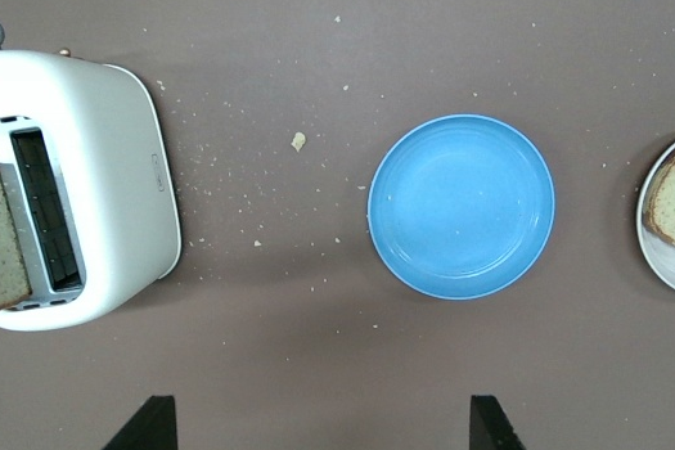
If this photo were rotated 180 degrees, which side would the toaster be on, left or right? Right.
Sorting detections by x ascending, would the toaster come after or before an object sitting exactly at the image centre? Before.
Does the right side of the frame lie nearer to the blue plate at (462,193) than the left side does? Yes.
